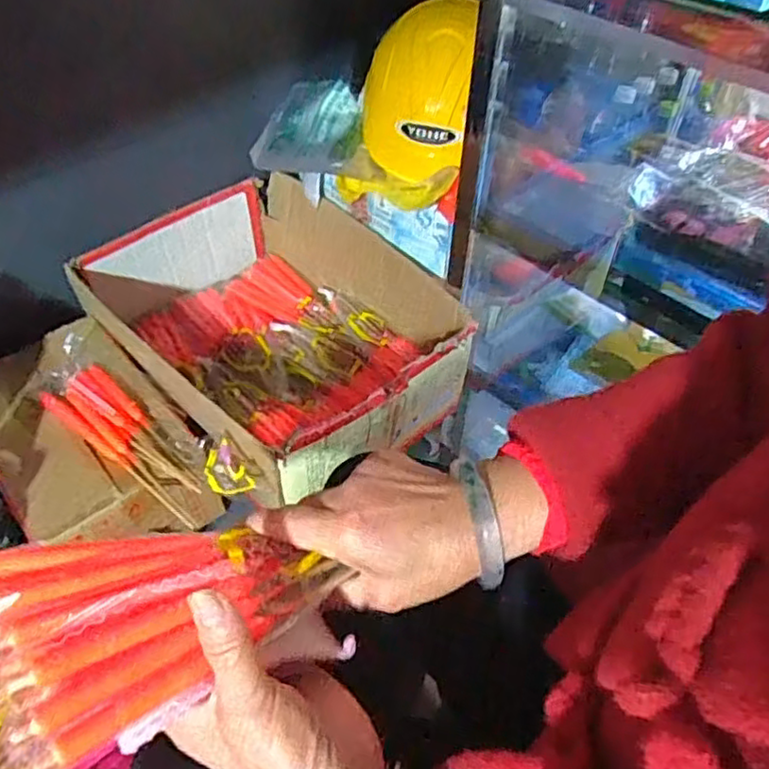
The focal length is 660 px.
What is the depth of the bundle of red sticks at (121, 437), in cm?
68.9
